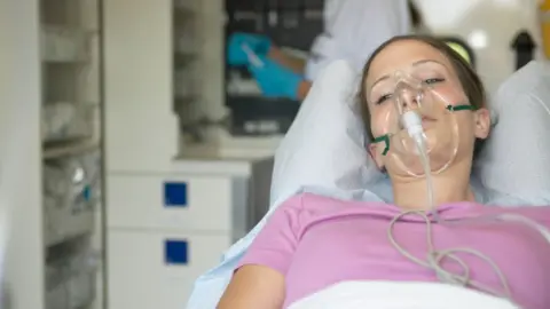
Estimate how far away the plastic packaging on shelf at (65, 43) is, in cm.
229.7
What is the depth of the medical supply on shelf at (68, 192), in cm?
241.0
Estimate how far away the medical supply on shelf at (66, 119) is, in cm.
234.6
